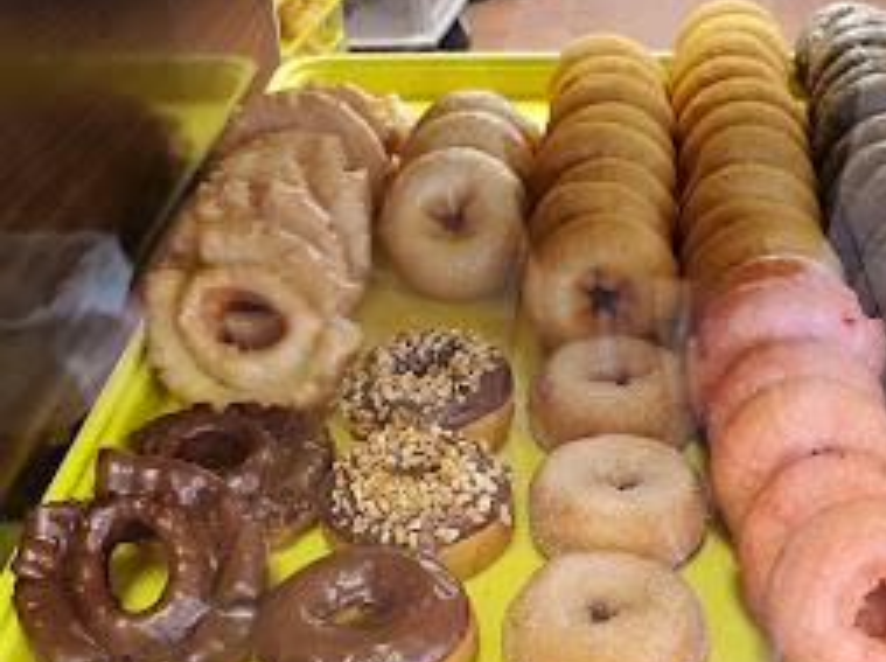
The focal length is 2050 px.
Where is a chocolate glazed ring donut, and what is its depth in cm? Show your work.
Pixel: (173, 618)
Edges: (36, 660), (243, 509)
Span in pixels = √((243 - 36)² + (660 - 509)²) = 256 px
Actual span ≈ 9.5 cm
Depth = focal length · actual span / span in pixels = 2050 · 9.5 / 256 = 76.1 cm
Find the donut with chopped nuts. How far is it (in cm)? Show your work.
Pixel: (421, 499)
Edges: (334, 481), (513, 516)
Span in pixels = √((513 - 334)² + (516 - 481)²) = 182 px
Actual span ≈ 7.6 cm
Depth = focal length · actual span / span in pixels = 2050 · 7.6 / 182 = 85.6 cm
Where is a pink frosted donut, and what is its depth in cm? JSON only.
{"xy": [873, 604], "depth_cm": 76.5}
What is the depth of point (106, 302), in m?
0.88
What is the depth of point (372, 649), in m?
0.76
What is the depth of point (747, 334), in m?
0.88
